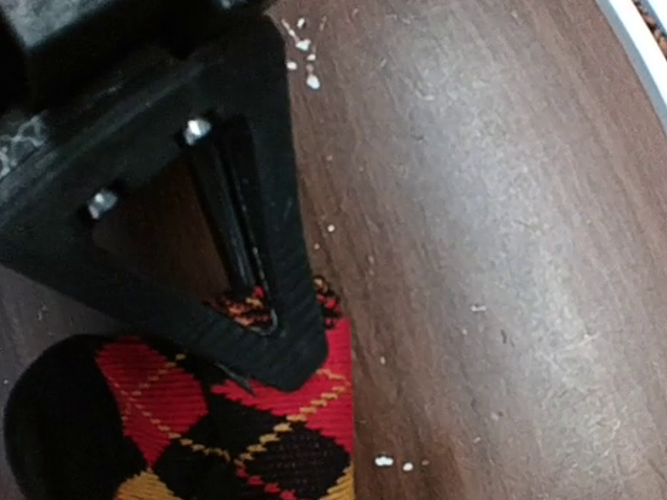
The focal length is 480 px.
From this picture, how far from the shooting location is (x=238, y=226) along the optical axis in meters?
0.118

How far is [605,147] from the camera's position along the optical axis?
13.1 centimetres

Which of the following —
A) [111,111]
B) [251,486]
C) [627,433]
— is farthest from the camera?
[627,433]

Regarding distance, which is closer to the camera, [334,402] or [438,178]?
[334,402]

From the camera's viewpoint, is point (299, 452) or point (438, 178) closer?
point (299, 452)

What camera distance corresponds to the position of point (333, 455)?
106mm

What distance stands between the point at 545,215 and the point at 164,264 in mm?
115

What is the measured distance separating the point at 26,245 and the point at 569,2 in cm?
17.2

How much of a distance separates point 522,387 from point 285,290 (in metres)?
0.073

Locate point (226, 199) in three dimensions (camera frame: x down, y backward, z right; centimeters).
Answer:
(-1.3, -11.6, -2.6)

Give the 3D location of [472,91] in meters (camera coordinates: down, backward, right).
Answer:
(-0.049, -0.138, 0.042)

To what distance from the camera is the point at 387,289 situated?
0.435ft

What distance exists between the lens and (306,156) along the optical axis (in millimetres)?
140

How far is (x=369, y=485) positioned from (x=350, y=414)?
0.093 feet

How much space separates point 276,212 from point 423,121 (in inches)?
2.44

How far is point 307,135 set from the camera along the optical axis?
141 millimetres

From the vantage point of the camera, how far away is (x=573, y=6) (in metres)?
0.139

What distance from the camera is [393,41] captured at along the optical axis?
0.143 metres

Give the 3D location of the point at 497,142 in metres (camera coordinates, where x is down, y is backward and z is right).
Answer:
(-0.033, -0.135, 0.048)

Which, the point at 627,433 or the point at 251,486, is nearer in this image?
the point at 251,486

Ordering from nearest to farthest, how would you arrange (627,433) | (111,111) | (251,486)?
(111,111) < (251,486) < (627,433)

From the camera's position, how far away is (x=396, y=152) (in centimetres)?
13.8
